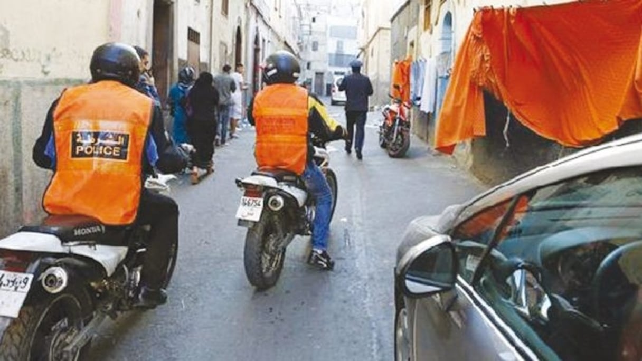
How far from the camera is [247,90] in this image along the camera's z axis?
2234 cm

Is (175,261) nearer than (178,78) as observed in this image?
Yes

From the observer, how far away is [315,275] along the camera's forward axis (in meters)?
5.36

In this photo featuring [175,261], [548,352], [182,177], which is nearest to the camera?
[548,352]

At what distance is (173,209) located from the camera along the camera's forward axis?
393cm

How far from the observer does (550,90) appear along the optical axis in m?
6.28

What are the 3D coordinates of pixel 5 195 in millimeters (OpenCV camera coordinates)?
(-2561, 118, 5664)

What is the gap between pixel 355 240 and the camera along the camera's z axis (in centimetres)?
655

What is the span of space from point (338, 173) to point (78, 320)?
25.5 feet

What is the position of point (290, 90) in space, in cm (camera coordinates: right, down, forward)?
(-23, -66, 509)

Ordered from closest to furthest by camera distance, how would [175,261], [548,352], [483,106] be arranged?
[548,352], [175,261], [483,106]

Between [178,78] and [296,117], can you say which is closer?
[296,117]

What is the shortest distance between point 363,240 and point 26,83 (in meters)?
3.28

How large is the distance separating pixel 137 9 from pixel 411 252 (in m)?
8.28

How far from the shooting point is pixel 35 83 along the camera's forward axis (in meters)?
6.13

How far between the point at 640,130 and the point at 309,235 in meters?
2.73

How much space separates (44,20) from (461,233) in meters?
5.06

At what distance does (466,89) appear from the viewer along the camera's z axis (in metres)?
7.00

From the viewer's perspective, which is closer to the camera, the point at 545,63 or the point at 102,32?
the point at 545,63

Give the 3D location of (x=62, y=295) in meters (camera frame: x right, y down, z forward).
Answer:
(-1.14, 0.51, 3.07)

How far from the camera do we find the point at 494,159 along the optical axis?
9266 millimetres

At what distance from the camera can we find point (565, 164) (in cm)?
180

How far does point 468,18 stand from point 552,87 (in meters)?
5.19
